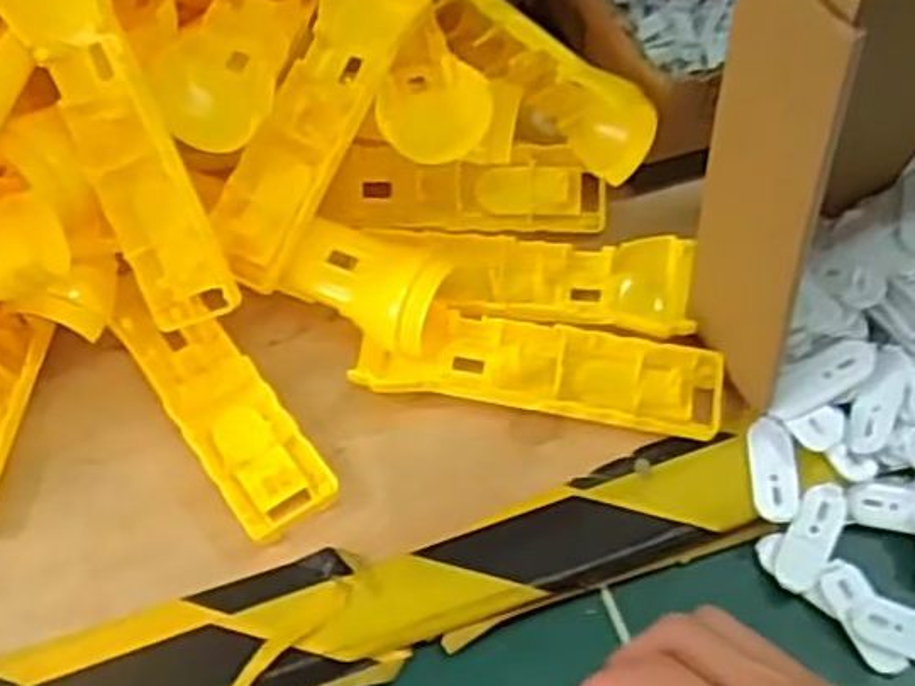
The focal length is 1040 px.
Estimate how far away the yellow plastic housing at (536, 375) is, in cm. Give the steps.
Endpoints: (362, 341), (723, 398)
Physical span ~ 16.2 cm
Span in the image = sqrt((723 - 362)**2 + (398 - 341)**2) = 365 px
Depth = focal length * physical span / span in the image = 1040 * 16.2 / 365 = 46.2 cm
